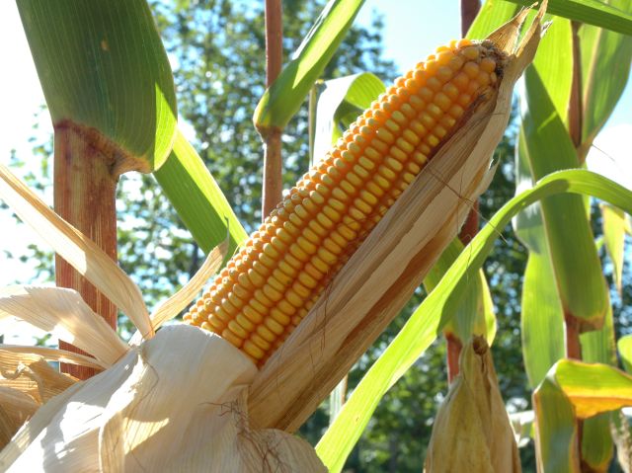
depth difference (the green corn leaf near [563, 209] farther than the corn cob near [342, 199]) = 9.3 inches
camera range to the white husk leaf near [391, 257] = 20.9 inches
point [464, 397] distance to camera = 24.1 inches
more distant: point [559, 90] or point [440, 93] = Point [559, 90]
